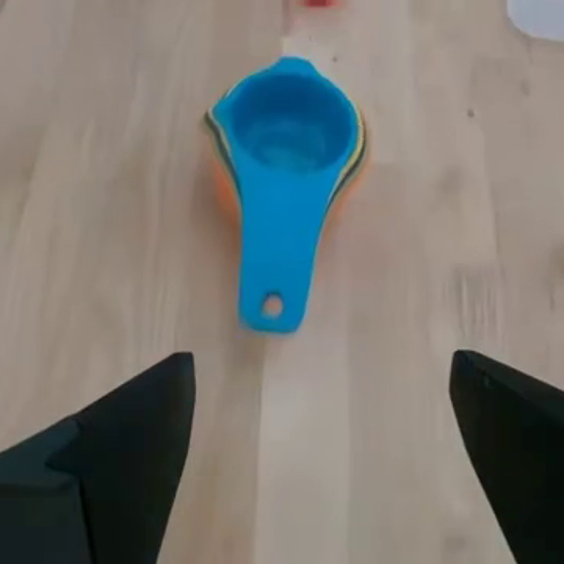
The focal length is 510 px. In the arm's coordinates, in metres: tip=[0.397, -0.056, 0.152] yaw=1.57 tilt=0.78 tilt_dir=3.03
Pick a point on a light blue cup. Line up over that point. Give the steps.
Light blue cup: pixel (285, 122)
Where the gripper would land: (261, 448)
Gap right in the picture ≈ 0.006 m
Gap up in the picture ≈ 0.149 m
Picture right, in the arm's axes = (cos(yaw), sin(yaw)) = (cos(1.57), sin(1.57)) = (0.001, 1.000)
Picture up, in the arm's axes = (-sin(yaw), cos(yaw)) = (-1.000, 0.001)
Move = gap right × picture right + gap up × picture up = 0.006 × (0.001, 1.000) + 0.149 × (-1.000, 0.001) = (-0.149, 0.006) m
Goal = tip + move = (0.397, -0.056) + (-0.149, 0.006) = (0.248, -0.050) m
Length of the move = √((-0.149)² + 0.006²) = 0.149 m
Lined up before the move (within 0.02 m)? 0.149 ≥ 0.02, so no
